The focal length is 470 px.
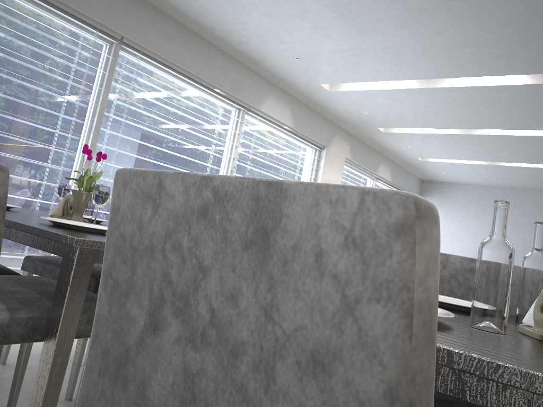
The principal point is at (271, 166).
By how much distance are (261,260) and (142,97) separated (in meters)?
4.14

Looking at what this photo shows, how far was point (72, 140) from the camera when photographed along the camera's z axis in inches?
148

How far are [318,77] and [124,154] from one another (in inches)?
87.8

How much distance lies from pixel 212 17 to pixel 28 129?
1775 millimetres

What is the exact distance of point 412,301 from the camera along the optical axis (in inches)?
11.7

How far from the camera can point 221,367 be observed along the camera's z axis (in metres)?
0.40

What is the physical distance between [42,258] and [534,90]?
4347 millimetres

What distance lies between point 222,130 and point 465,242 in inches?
253

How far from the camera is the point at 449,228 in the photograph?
9638 millimetres

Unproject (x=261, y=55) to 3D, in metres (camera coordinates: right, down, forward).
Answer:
(-0.11, -1.14, 4.82)

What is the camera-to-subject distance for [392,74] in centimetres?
466

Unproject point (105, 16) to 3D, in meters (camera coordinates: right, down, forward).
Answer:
(-1.33, -1.20, 3.74)

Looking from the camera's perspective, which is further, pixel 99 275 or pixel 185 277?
pixel 99 275

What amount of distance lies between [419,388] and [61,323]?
0.93m

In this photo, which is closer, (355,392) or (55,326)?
(355,392)

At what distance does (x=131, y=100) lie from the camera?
4.19m

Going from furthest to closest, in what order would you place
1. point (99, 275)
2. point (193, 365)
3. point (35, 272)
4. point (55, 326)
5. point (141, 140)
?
point (141, 140)
point (35, 272)
point (99, 275)
point (55, 326)
point (193, 365)

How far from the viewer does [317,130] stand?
651 centimetres

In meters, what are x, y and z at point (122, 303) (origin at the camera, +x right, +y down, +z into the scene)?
(-0.16, 0.15, 0.50)

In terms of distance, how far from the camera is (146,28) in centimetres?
407

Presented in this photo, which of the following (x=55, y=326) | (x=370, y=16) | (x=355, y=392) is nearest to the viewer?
(x=355, y=392)

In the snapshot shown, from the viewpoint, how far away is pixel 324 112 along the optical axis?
6429mm

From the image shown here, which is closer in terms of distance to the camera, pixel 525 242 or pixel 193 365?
pixel 193 365
